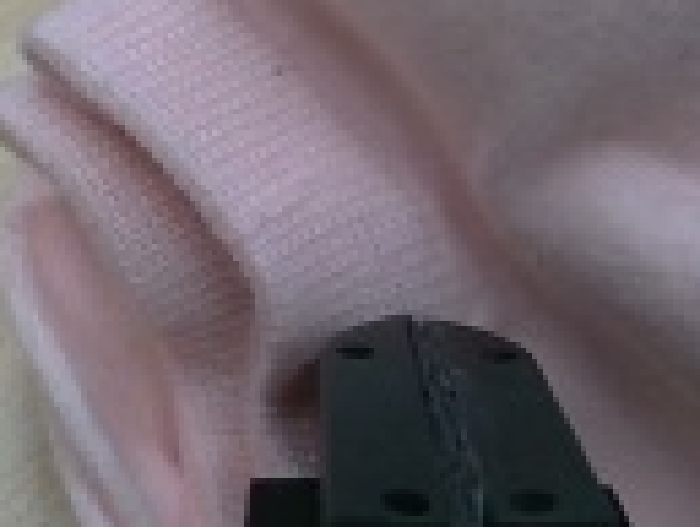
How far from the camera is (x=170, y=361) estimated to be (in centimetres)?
9.4

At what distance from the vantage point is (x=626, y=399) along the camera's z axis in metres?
0.09

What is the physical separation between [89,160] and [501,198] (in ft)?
0.10

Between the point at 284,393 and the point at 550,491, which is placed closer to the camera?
the point at 550,491

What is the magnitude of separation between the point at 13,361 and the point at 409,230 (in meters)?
0.05

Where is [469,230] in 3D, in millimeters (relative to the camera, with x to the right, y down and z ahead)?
(9, -2, 92)

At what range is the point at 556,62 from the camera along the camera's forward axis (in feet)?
0.27

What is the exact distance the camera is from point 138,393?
0.10m

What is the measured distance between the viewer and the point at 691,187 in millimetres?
80

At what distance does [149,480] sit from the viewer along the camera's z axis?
10.5 cm

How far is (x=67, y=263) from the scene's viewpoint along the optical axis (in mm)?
111

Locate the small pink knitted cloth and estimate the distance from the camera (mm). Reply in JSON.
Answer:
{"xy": [577, 171], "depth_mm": 84}

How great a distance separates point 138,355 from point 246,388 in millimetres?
17

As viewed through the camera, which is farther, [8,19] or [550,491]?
[8,19]

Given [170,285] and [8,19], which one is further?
[8,19]

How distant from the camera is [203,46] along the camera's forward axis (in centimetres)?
9.2

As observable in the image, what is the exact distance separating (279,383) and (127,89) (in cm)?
2.5

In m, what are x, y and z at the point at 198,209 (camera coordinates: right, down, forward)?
(-0.012, -0.004, 0.089)
